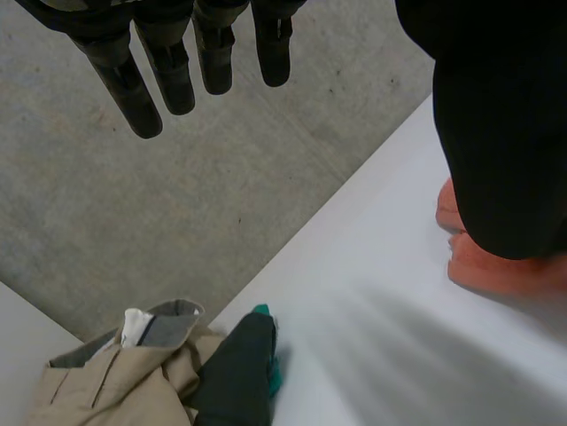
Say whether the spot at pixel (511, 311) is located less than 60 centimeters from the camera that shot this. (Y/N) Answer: Y
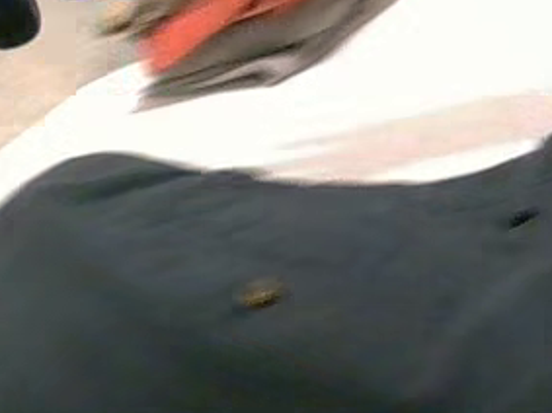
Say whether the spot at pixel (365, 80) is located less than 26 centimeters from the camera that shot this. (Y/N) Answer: N
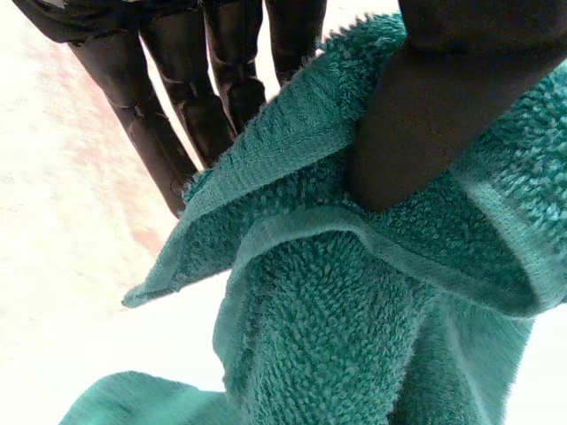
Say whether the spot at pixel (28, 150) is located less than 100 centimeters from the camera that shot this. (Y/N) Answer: Y
